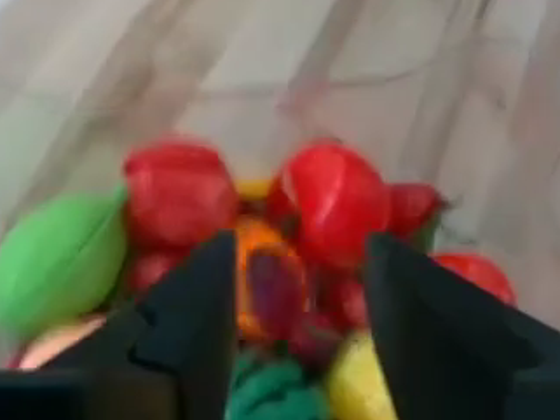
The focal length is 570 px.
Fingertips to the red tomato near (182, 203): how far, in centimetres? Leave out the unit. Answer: 13.1
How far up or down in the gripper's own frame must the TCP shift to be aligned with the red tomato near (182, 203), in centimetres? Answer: down: 4.3
